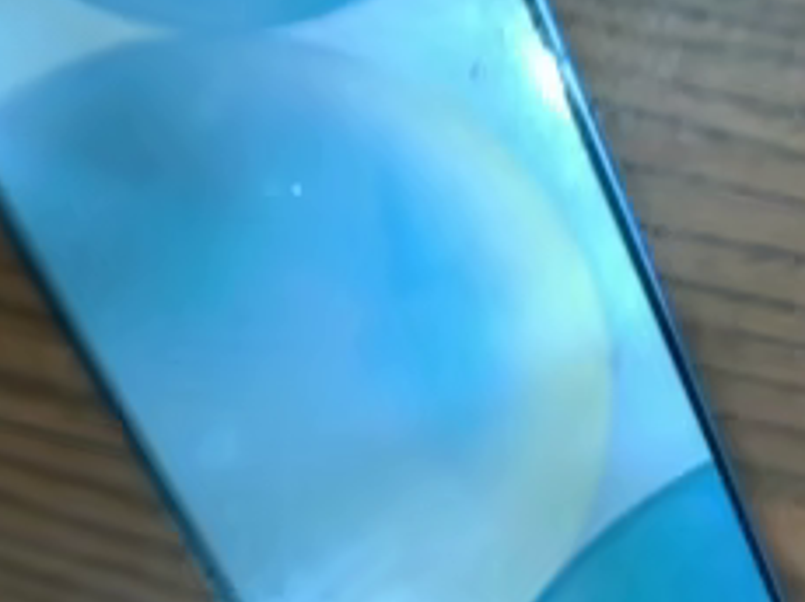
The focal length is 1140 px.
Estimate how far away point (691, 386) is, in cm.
16.4
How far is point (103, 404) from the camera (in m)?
0.161
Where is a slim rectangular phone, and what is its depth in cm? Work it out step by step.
Location: (246, 68)
Edges: (152, 469), (641, 251)
Size in pixels = sqrt((641 - 152)^2 + (469 - 251)^2) = 535 px
Real size: about 7.4 cm
Distance = focal length * real size / size in pixels = 1140 * 7.4 / 535 = 15.8 cm
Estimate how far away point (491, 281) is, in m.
0.156
